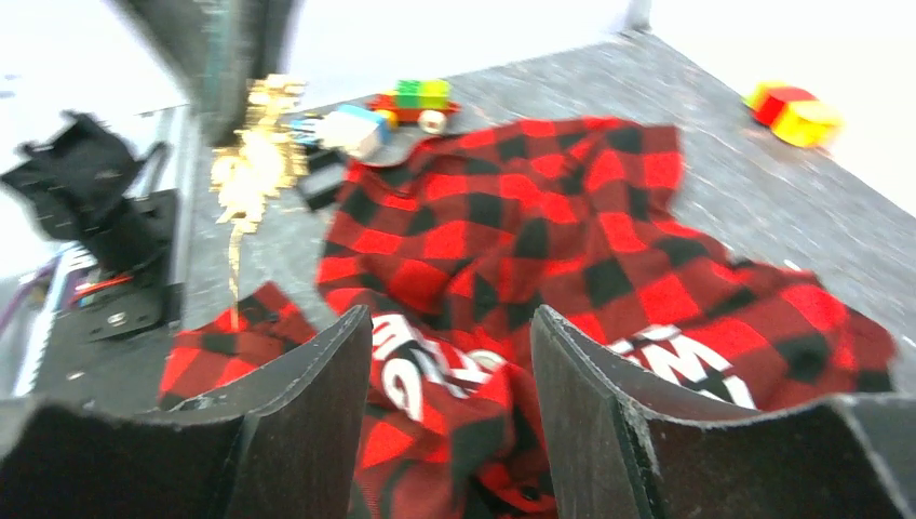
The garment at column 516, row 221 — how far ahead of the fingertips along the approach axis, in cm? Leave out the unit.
23.8
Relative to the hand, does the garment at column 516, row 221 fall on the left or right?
right
